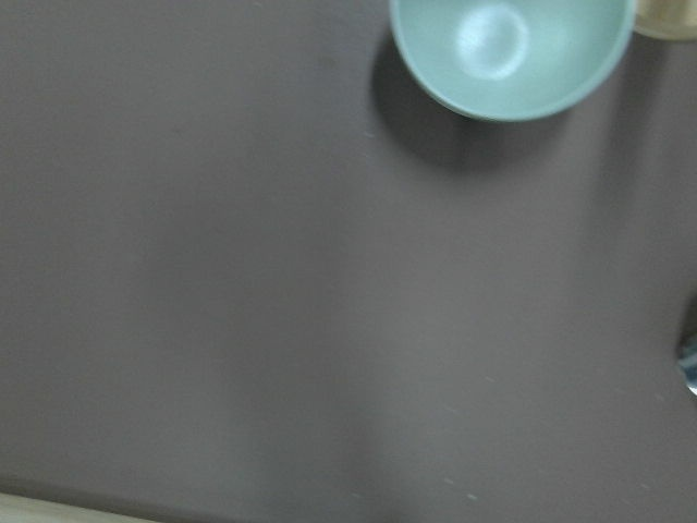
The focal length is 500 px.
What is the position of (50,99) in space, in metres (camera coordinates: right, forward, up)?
(-0.193, 0.324, 0.103)

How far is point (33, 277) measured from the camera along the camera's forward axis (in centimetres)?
33.2

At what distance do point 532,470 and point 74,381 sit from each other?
309mm

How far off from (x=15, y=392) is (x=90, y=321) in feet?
0.239

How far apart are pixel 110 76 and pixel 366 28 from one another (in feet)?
0.544

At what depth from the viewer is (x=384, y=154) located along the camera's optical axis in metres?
0.320

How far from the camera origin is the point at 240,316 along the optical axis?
0.328 m

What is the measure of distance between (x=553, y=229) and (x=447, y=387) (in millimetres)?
123

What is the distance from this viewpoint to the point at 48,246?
33.0 centimetres

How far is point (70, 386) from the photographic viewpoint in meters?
0.336

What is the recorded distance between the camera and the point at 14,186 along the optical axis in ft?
1.076

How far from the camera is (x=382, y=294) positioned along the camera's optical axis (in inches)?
12.79

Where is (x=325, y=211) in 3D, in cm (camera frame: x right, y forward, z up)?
(-1.6, 32.2, 3.1)

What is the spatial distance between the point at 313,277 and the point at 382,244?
5.0cm

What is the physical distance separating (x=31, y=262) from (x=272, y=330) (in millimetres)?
166

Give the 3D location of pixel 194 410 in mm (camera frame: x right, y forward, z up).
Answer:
(-103, 332, -99)

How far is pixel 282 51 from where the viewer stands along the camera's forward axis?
0.317 metres

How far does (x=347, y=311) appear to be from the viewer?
12.84 inches
